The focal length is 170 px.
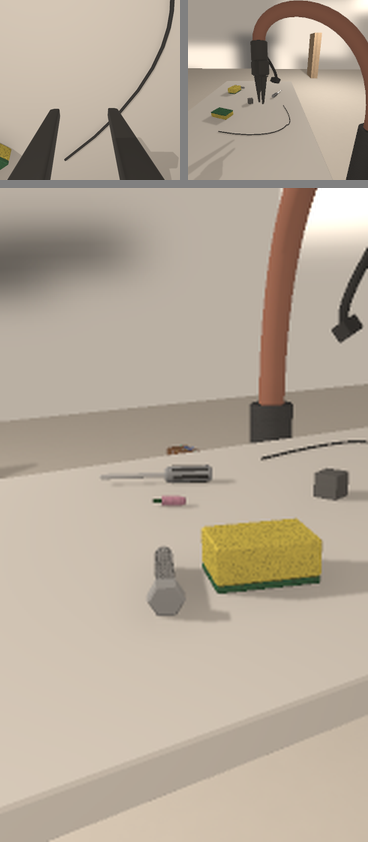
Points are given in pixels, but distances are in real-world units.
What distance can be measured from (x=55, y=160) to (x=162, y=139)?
7.62 inches

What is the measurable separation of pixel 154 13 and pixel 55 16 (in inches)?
3.96

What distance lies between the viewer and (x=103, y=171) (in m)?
0.34

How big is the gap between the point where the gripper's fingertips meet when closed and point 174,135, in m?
0.26

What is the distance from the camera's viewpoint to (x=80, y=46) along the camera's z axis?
7.04 inches

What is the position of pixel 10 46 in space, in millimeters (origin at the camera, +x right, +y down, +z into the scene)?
(-79, -44, 164)

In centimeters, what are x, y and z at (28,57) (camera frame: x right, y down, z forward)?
(-6.5, -3.4, 17.4)

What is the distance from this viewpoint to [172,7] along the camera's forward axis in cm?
17.2

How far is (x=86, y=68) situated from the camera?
0.641 ft

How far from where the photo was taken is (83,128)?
0.25 m

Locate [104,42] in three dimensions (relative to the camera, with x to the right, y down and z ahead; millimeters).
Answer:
(16, -51, 182)

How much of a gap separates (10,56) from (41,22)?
0.159 ft

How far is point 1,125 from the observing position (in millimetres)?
218

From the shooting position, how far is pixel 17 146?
247 mm

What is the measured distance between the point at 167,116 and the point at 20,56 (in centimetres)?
23.4

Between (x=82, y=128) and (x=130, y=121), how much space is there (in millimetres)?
76

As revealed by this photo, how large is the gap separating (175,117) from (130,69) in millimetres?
133

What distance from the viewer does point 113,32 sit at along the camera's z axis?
0.583 ft

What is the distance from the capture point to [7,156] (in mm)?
232
